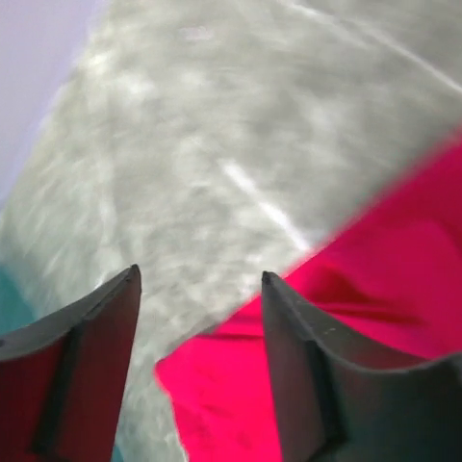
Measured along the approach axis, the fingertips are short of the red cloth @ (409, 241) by 3.7 cm.
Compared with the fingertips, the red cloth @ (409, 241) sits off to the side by 10.3 cm right.
